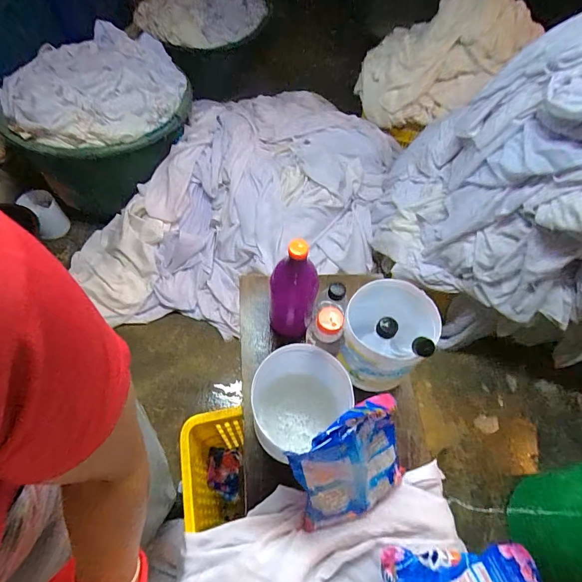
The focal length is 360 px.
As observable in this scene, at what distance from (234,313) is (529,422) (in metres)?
1.151

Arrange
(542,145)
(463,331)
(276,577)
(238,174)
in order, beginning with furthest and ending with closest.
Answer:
(238,174) > (463,331) > (542,145) > (276,577)

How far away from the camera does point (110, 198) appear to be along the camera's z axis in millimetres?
1527

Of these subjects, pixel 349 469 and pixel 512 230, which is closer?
pixel 349 469

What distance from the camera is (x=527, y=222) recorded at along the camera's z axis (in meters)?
1.001

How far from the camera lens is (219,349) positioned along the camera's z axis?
1412mm

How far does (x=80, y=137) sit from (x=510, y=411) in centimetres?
185.4

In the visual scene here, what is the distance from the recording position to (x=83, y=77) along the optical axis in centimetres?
147.3

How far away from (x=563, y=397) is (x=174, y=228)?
1631 mm

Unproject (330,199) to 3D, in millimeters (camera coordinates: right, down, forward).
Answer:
(160, -374, 1475)

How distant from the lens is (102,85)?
1.418 meters

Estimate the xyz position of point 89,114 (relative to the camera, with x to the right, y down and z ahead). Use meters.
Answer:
(-0.761, -0.667, 1.361)

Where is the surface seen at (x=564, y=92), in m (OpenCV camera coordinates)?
(0.649, -0.473, 0.858)

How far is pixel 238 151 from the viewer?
1.576 metres

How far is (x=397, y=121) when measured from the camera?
1738 mm

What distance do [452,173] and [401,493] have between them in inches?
40.51

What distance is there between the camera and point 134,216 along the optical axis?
145.8cm

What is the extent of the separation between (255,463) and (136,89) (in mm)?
1454

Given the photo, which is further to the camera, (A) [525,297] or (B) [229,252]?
(B) [229,252]

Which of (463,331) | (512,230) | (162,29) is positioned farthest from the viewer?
(162,29)

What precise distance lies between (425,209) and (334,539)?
3.429 feet

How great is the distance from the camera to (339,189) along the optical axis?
1.484m

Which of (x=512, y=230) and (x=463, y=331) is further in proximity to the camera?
(x=463, y=331)
